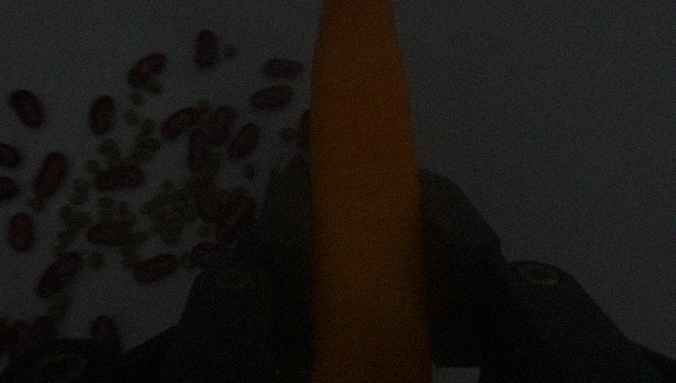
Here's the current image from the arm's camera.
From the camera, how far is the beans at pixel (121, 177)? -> 15.4 centimeters
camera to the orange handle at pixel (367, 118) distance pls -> 8.0 centimeters
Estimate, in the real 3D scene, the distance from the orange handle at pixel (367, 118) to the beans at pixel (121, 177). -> 10.8 centimeters
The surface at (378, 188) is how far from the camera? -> 8.0 centimeters
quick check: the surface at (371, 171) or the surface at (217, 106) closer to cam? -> the surface at (371, 171)
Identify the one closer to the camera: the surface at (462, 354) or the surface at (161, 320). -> the surface at (462, 354)
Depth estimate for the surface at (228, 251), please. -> 15.1 centimeters
